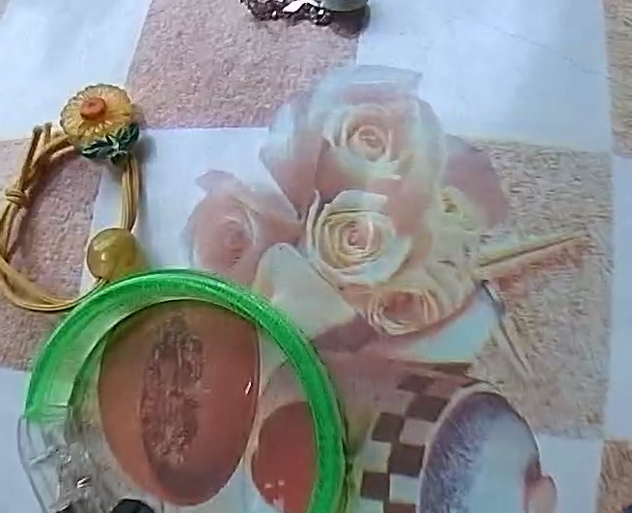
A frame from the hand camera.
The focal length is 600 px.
From where the picture was taken, the point at x=294, y=404 is about 128 mm away.
The point at x=517, y=284 appears at a camera distance of 125 mm.
From where the picture was taken, the point at x=217, y=456 is about 129 mm away.
The z-distance from the camera to the point at x=35, y=409 is 127 mm.
The point at x=604, y=153 appears at a camera distance of 129 mm.
The distance separating the point at x=604, y=153 and the point at x=272, y=149 is roughly 80 mm.
From the viewpoint of this photo, the point at x=308, y=171 is 141 mm away.
The point at x=272, y=149 appears at a camera distance of 144 mm.
